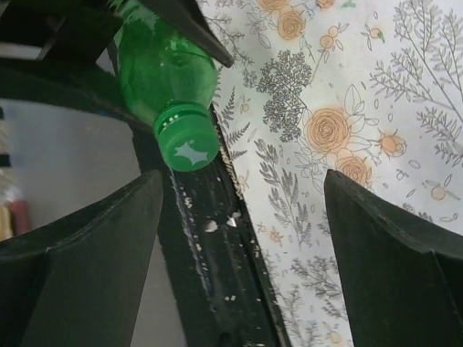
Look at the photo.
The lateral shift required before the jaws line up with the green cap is 2.7 cm left.
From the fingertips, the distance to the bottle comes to 8.5 cm.
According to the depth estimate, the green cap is 17.7 cm from the camera.
